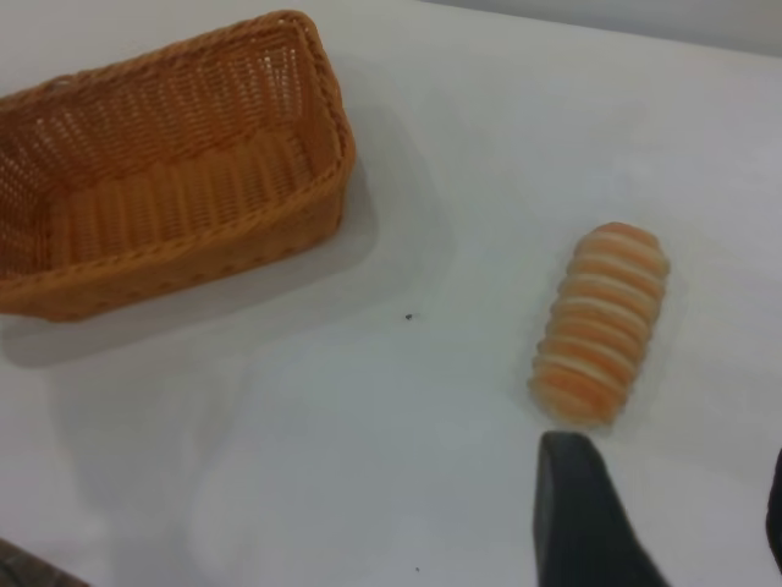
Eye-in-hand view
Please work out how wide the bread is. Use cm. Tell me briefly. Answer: Best guess: 6.4 cm.
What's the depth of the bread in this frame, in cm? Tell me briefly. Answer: Around 46.7 cm.
